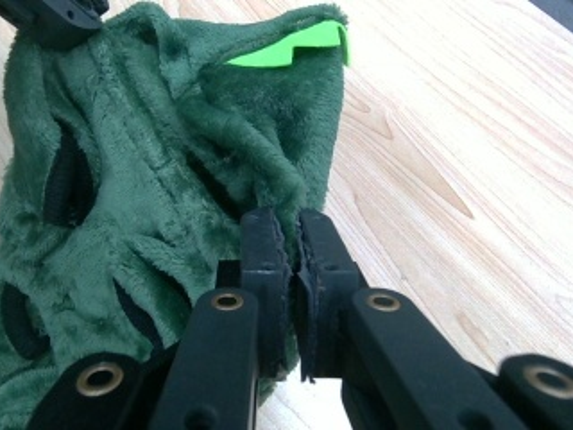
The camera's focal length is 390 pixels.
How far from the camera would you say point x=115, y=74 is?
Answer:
12.8 centimeters
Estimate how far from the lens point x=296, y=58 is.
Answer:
13.4 centimeters
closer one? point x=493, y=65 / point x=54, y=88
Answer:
point x=54, y=88
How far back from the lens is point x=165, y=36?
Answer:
13.5 centimeters
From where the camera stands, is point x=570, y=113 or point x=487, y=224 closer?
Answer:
point x=487, y=224
